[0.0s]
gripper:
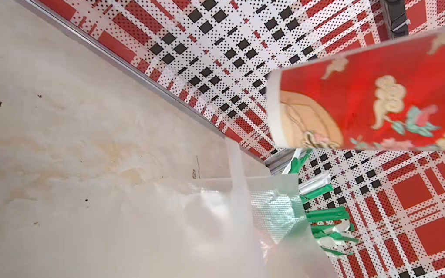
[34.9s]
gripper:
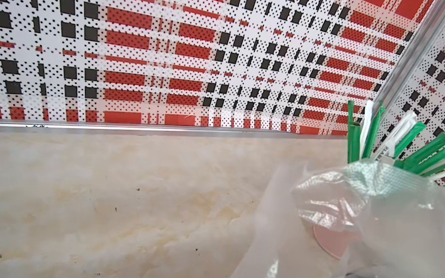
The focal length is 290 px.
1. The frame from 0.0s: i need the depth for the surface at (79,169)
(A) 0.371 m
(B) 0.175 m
A
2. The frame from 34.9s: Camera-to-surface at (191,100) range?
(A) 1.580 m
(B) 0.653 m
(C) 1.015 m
B
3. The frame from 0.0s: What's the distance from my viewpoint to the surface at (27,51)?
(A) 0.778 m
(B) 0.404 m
B
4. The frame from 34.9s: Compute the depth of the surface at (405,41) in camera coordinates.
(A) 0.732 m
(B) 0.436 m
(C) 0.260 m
A
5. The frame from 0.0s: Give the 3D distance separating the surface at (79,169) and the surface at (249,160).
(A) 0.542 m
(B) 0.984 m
A
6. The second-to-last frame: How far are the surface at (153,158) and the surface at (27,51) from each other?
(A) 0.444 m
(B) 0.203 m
B
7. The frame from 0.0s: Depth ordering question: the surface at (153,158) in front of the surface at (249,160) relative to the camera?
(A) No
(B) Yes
B
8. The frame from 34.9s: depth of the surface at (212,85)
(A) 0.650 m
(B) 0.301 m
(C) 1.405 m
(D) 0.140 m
A
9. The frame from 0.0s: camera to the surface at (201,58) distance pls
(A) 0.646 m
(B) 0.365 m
A
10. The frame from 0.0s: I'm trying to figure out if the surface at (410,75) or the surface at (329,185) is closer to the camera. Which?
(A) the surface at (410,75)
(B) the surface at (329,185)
A
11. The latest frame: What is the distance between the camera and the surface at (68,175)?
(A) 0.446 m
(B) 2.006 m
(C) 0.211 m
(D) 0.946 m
A
